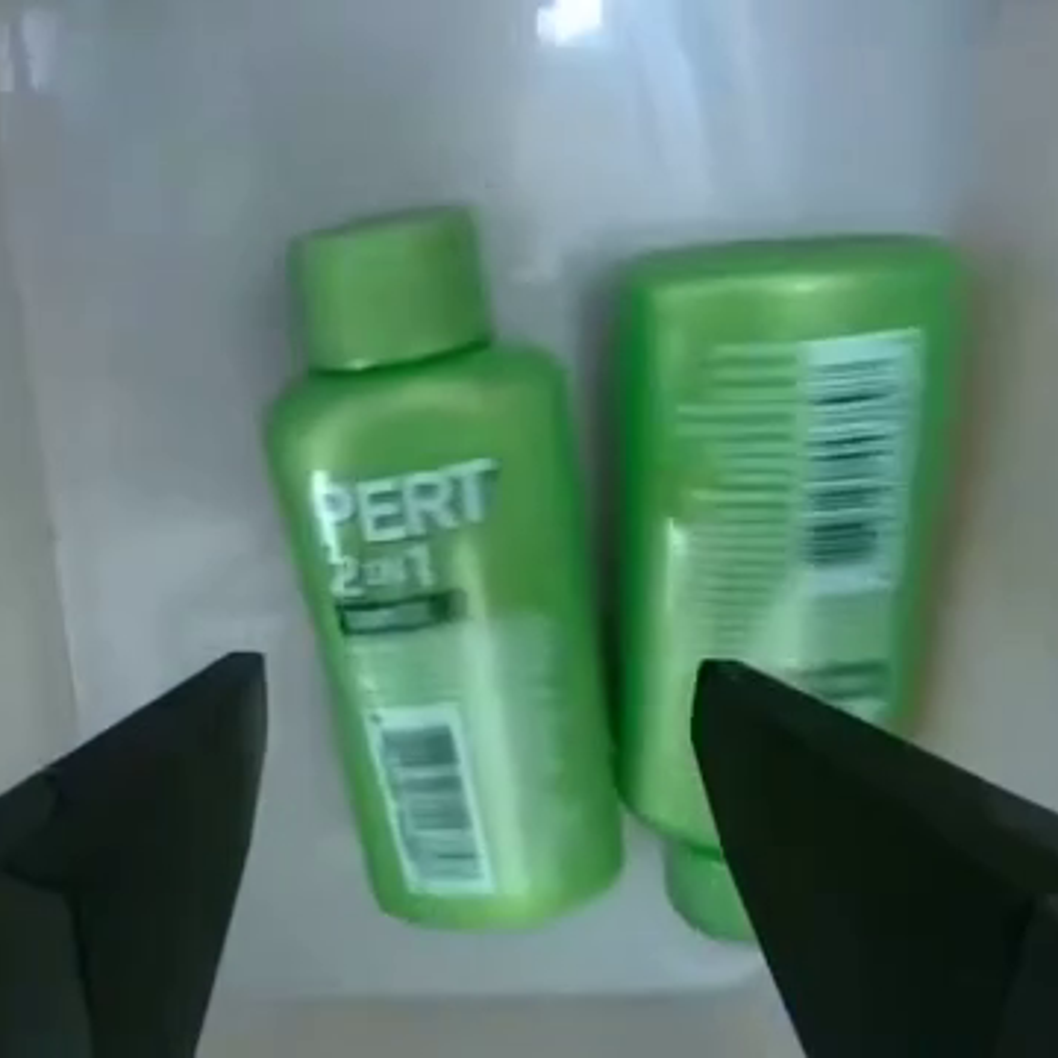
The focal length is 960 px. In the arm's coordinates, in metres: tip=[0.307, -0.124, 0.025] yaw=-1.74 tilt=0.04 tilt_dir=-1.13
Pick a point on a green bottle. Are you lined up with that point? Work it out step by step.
Green bottle: at (421, 439)
Spot straight below the gripper: (479, 659)
Offset right in the image ≈ -0.008 m
Offset up in the image ≈ 0.028 m
Image right, in the arm's axes = (cos(yaw), sin(yaw)) = (cos(-1.74), sin(-1.74)) = (-0.168, -0.986)
Image up, in the arm's axes = (-sin(yaw), cos(yaw)) = (0.986, -0.168)
Move = offset right * image right + offset up * image up = -0.008 * (-0.168, -0.986) + 0.028 * (0.986, -0.168) = (0.029, 0.003) m
New position = tip + move = (0.307, -0.124) + (0.029, 0.003) = (0.336, -0.121) m
Distance to move = sqrt(0.029^2 + 0.003^2) = 0.029 m
Lined up (within 0.02 m)? 0.029 >= 0.02, so no
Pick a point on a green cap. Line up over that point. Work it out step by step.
Green cap: at (386, 274)
Spot straight below the gripper: (479, 659)
Offset right in the image ≈ -0.012 m
Offset up in the image ≈ 0.046 m
Image right, in the arm's axes = (cos(yaw), sin(yaw)) = (cos(-1.74), sin(-1.74)) = (-0.168, -0.986)
Image up, in the arm's axes = (-sin(yaw), cos(yaw)) = (0.986, -0.168)
Move = offset right * image right + offset up * image up = -0.012 * (-0.168, -0.986) + 0.046 * (0.986, -0.168) = (0.047, 0.004) m
New position = tip + move = (0.307, -0.124) + (0.047, 0.004) = (0.354, -0.120) m
Distance to move = sqrt(0.047^2 + 0.004^2) = 0.047 m
Lined up already (within 0.02 m)? 0.047 >= 0.02, so no
